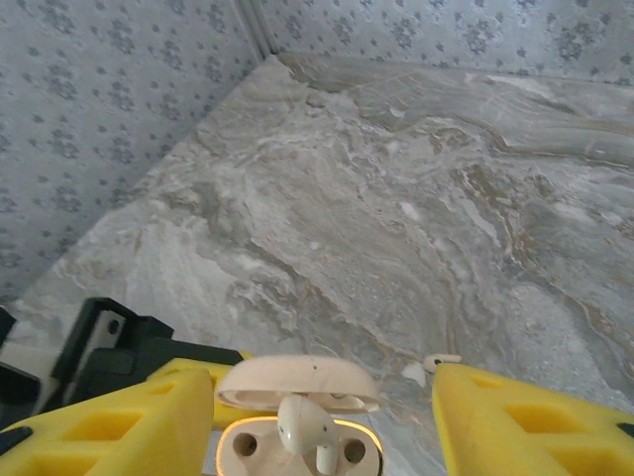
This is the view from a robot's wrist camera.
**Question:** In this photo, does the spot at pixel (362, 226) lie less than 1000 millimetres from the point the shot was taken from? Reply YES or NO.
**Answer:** YES

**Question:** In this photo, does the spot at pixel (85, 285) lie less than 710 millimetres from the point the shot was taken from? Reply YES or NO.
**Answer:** YES

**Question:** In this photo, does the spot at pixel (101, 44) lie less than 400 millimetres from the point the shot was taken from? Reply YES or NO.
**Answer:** NO

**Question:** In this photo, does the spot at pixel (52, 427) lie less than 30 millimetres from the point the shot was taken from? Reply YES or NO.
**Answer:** NO

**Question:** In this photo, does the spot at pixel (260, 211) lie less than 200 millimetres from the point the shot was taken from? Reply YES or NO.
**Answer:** NO

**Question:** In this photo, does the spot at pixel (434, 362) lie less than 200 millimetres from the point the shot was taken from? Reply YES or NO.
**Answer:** NO

